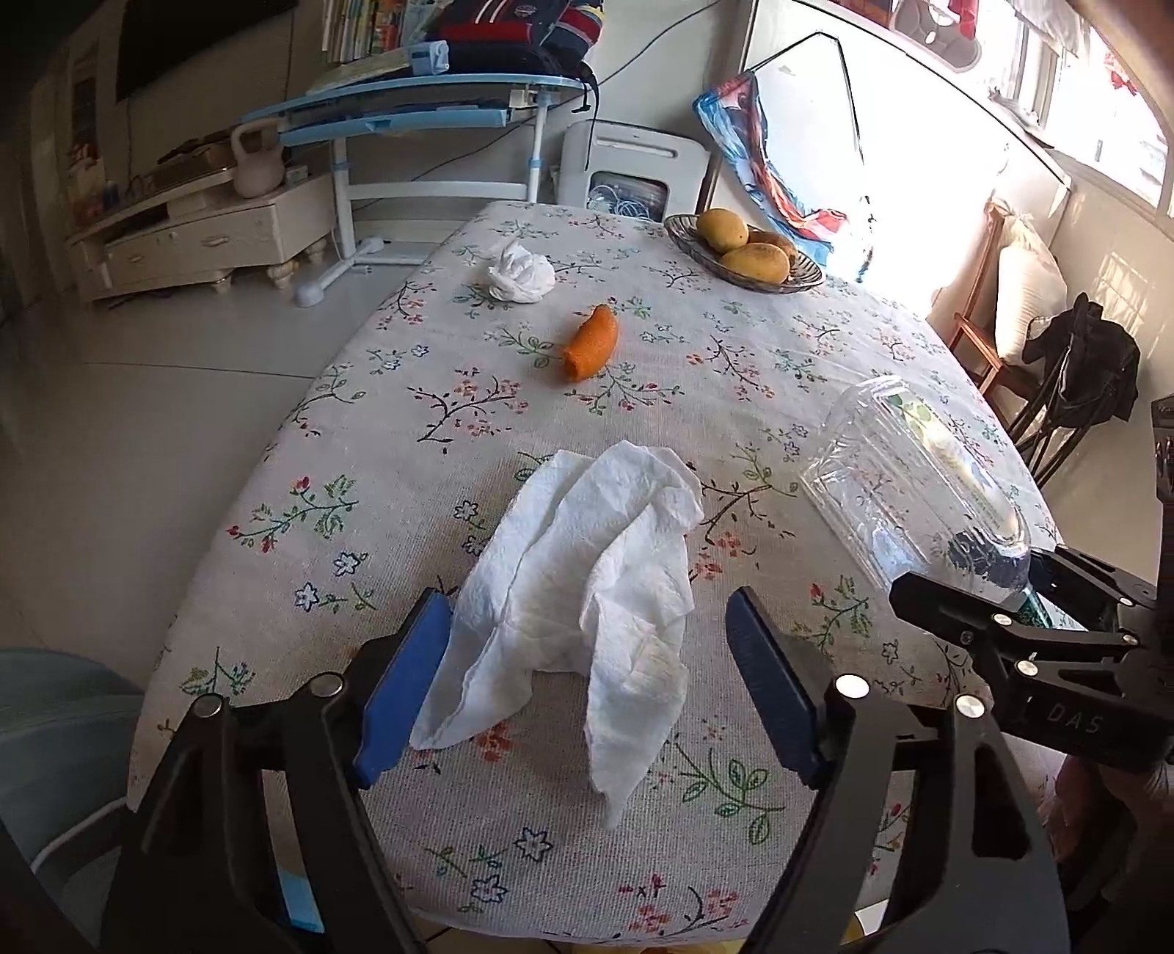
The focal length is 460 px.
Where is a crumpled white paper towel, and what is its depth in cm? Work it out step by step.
Location: (580, 588)
Edges: (471, 570), (682, 657)
Size in the image = sqrt((682 - 471)^2 + (657 - 570)^2) = 228 px
Physical size: about 6.2 cm
Depth = focal length * physical size / size in the image = 460 * 6.2 / 228 = 12.5 cm
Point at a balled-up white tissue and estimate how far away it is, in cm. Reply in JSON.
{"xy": [519, 274], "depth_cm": 25.1}
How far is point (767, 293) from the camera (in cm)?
32.3
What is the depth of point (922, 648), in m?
0.136
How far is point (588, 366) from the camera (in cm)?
20.1
